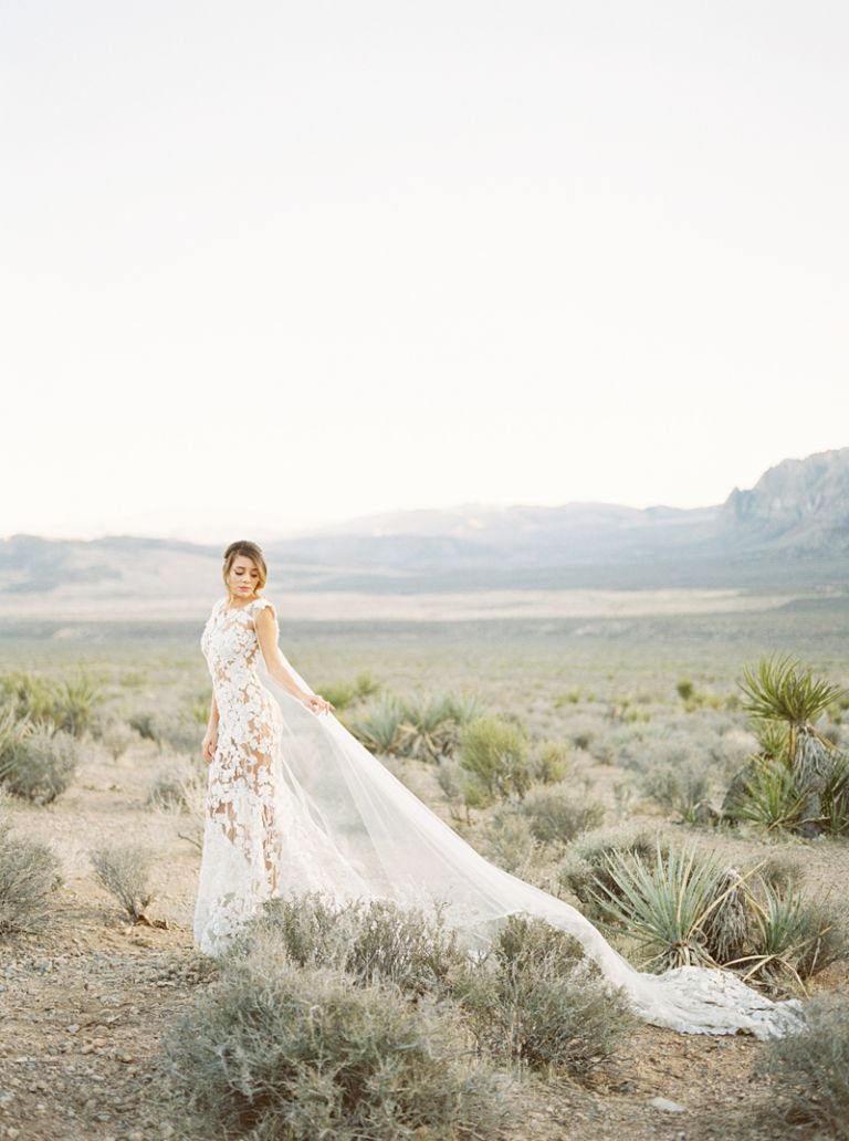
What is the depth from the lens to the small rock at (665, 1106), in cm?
381.8
